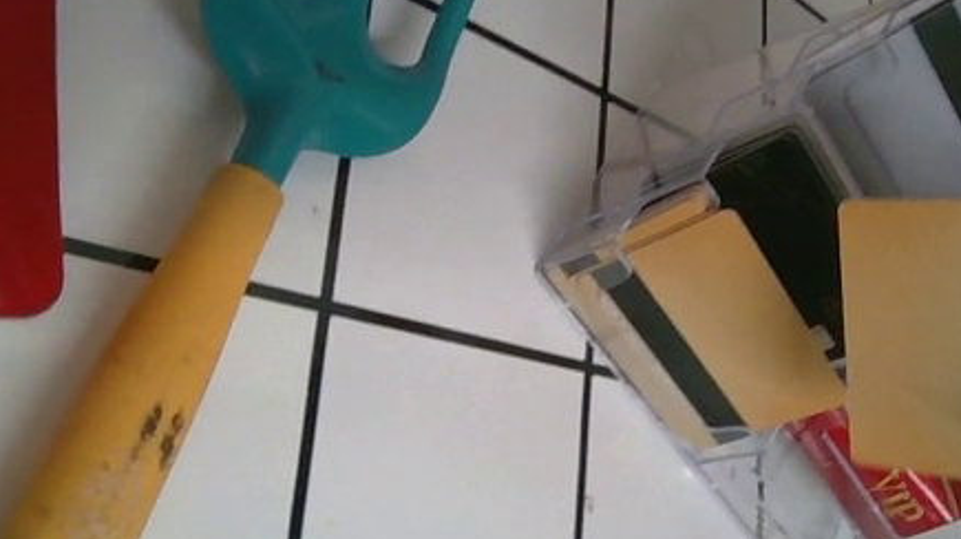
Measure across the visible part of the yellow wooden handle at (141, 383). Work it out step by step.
Real size ≈ 2.1 cm
Edges: (99, 360), (194, 412)
Size in pixels = √((194 − 99)² + (412 − 360)²) = 108 px
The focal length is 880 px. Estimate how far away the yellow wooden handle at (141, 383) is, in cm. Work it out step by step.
Depth = focal length × real size ÷ size in pixels = 880 × 2.1 ÷ 108 = 17.1 cm
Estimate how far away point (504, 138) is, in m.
0.28
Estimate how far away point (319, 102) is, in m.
0.21
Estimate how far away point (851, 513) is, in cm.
34.1
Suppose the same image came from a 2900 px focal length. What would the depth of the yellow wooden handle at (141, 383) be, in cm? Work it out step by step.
Depth = focal length × real size ÷ size in pixels = 2900 × 2.1 ÷ 108 = 56.4 cm
